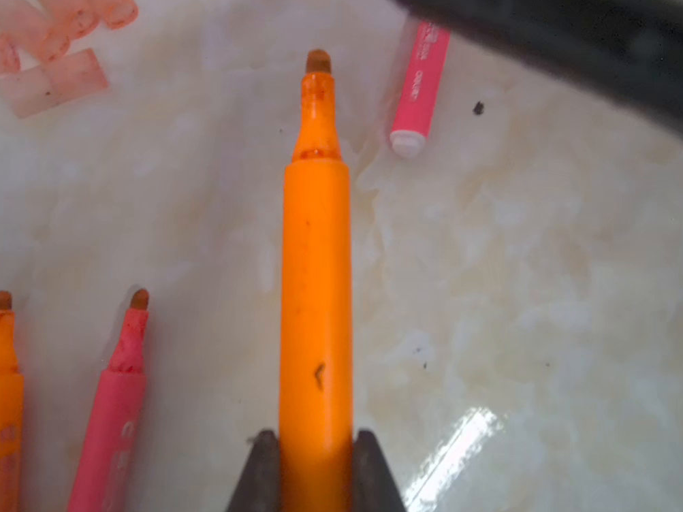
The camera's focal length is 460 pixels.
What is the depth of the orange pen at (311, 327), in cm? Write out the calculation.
True span ≈ 1.4 cm
Opposite edges: (280, 327), (351, 328)
Span in pixels = √((351 - 280)² + (328 - 327)²) = 71 px
Depth = focal length × true span / span in pixels = 460 × 1.4 / 71 = 9.1 cm
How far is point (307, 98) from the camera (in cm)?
10.3
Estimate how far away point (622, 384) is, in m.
0.187
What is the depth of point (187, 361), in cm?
16.6
